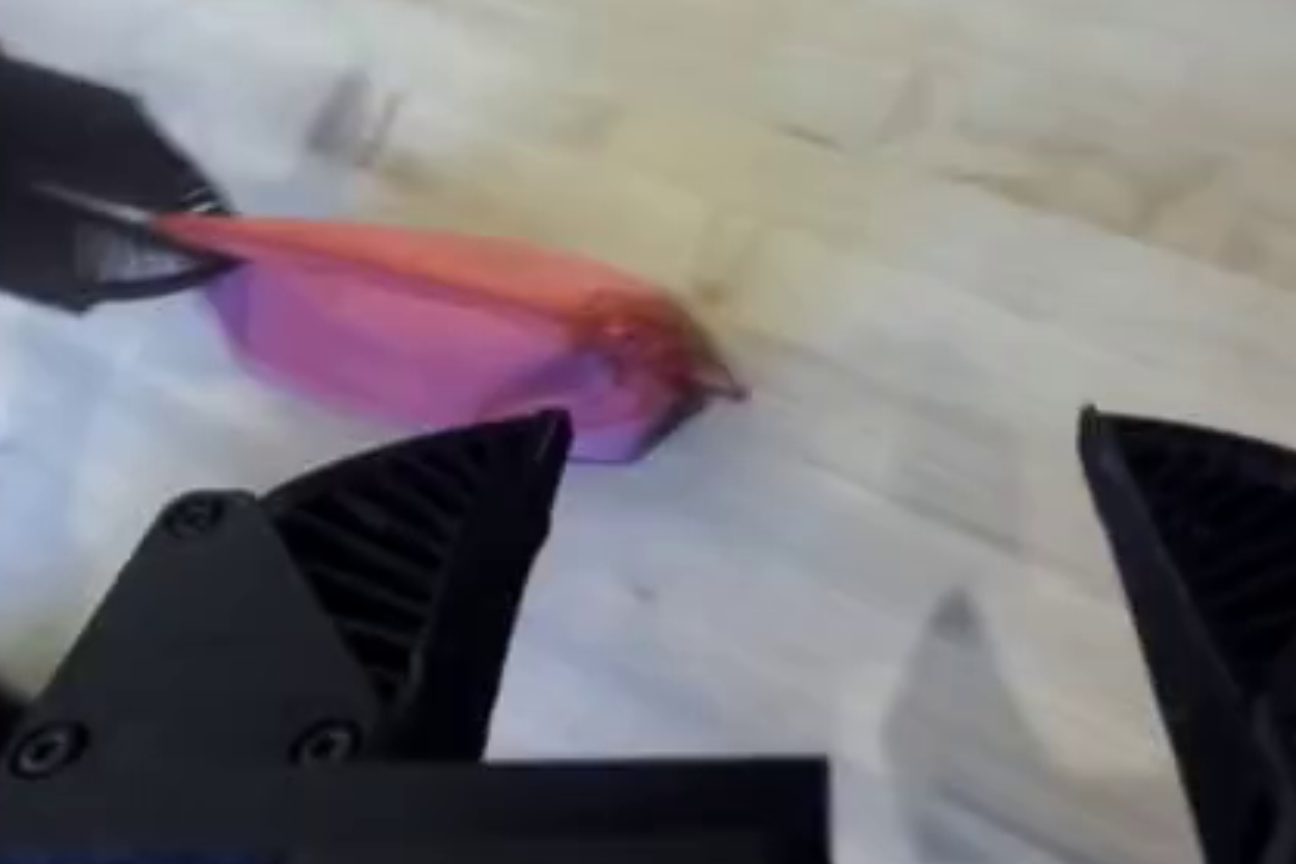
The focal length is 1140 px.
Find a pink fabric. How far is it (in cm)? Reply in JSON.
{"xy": [433, 330], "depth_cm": 44.1}
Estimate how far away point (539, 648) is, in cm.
46.8
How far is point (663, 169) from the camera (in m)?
0.52
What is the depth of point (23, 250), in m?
0.43
